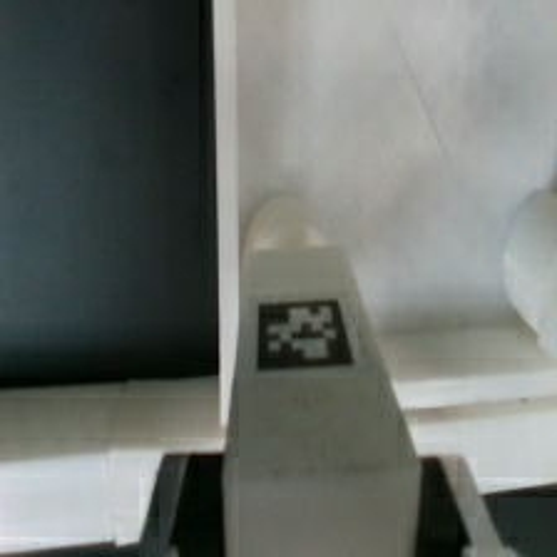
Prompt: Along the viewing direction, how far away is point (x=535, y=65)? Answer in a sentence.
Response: Its depth is about 0.160 m.

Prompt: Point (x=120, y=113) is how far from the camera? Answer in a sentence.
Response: It's about 0.142 m away.

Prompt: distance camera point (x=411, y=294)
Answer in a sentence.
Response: Point (x=411, y=294) sits about 0.171 m away.

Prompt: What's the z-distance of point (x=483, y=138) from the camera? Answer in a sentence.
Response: The depth is 0.163 m.

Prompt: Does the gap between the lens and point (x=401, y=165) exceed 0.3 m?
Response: No.

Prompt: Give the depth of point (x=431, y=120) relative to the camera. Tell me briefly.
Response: Maybe 0.158 m.

